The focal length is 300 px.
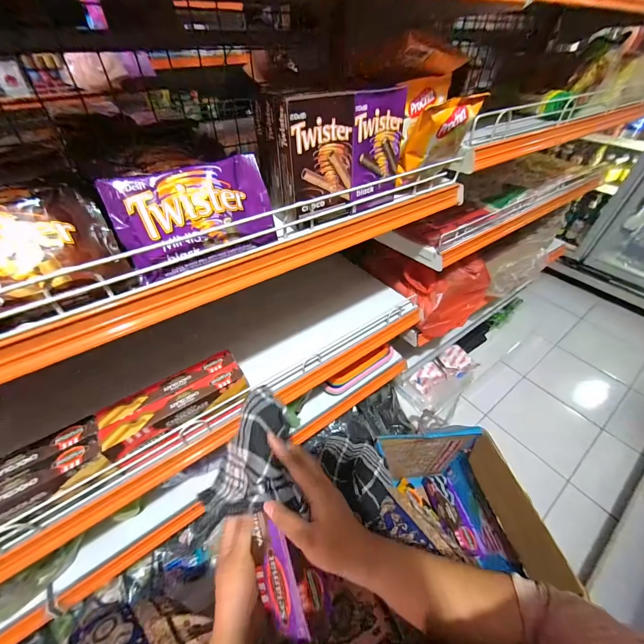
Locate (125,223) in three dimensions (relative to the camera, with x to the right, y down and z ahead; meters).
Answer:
(-0.186, -0.093, 0.280)

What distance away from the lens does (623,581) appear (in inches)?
30.29

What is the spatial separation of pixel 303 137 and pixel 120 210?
201mm

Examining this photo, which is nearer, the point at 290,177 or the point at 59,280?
the point at 59,280

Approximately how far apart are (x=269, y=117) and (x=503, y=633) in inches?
22.73

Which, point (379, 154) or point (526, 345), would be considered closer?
point (379, 154)

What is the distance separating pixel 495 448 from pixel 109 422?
78.6 cm

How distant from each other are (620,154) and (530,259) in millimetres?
1101

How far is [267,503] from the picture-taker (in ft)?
1.069

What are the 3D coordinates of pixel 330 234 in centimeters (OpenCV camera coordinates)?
(1.2, -12.5, 42.5)

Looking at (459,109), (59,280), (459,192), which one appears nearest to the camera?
(59,280)

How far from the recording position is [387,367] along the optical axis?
0.859m

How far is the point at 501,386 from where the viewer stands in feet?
4.146

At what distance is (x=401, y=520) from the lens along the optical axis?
1.468 feet

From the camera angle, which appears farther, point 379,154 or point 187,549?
point 187,549

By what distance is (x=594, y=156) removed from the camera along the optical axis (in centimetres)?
152.5

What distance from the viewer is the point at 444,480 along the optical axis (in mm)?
926

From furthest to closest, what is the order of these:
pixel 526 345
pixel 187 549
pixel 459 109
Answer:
pixel 526 345
pixel 187 549
pixel 459 109

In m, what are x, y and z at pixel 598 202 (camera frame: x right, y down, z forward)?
(1.408, -0.609, 1.508)

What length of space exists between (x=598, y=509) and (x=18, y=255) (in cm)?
142.8

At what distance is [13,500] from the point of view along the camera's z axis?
36.6cm

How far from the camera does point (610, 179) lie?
1496 mm

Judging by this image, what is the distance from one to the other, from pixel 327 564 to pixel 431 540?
0.676ft
